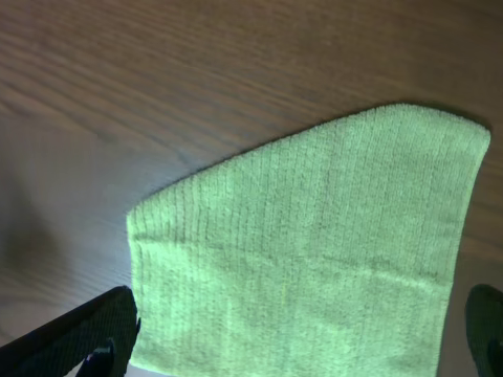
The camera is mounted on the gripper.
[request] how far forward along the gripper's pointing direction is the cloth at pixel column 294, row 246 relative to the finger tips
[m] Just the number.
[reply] 0.196
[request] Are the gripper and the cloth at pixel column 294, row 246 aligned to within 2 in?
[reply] no
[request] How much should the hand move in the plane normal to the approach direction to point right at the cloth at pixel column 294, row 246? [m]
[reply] 0.002 to the left, then 0.112 down
